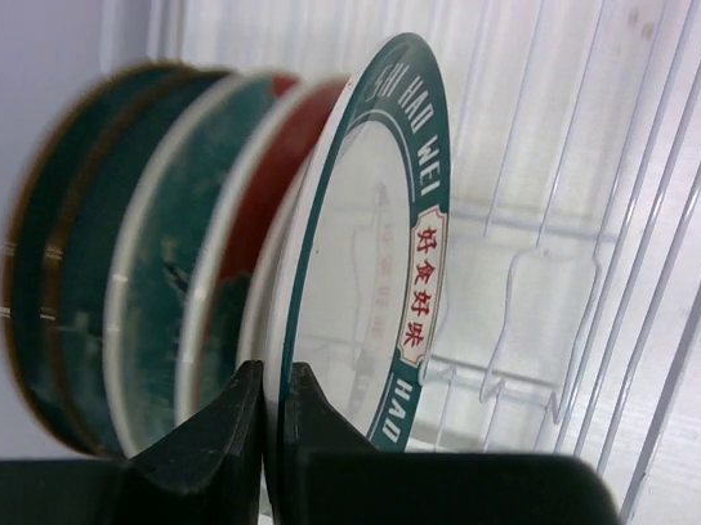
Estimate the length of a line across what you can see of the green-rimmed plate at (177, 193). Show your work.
True size ≈ 14.2 cm
Opposite edges: (114, 422), (235, 76)
Size in the image = sqrt((235 - 114)^2 + (422 - 76)^2) = 367 px
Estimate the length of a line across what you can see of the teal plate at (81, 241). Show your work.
True size ≈ 13.8 cm
Opposite edges: (66, 411), (157, 85)
Size in the image = sqrt((157 - 66)^2 + (411 - 85)^2) = 338 px
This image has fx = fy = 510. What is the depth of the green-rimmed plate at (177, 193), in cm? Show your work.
Distance from the camera = focal length * true size / size in the image = 510 * 14.2 / 367 = 19.7 cm
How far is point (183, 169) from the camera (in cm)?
18.4
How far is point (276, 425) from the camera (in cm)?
11.6
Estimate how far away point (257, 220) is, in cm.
16.8
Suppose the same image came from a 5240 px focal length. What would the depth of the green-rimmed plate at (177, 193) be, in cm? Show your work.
Distance from the camera = focal length * true size / size in the image = 5240 * 14.2 / 367 = 202.7 cm
